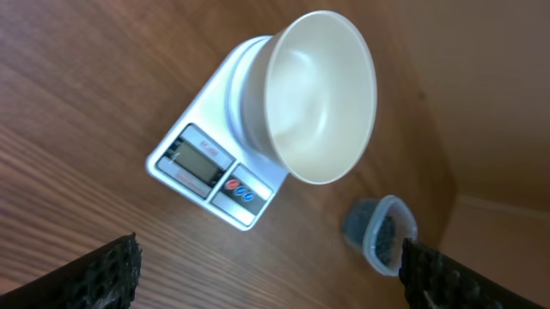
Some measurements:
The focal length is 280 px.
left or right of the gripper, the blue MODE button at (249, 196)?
left
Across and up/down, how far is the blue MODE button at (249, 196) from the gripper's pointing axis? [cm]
left 3.1 cm / down 11.9 cm
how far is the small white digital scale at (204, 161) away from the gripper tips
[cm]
roughly 20.9 cm
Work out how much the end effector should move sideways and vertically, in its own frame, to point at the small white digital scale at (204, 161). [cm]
left 7.3 cm / down 6.2 cm
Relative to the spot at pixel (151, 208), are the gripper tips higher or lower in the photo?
lower
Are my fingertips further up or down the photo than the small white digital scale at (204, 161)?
down
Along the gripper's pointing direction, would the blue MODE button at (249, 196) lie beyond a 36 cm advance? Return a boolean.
false
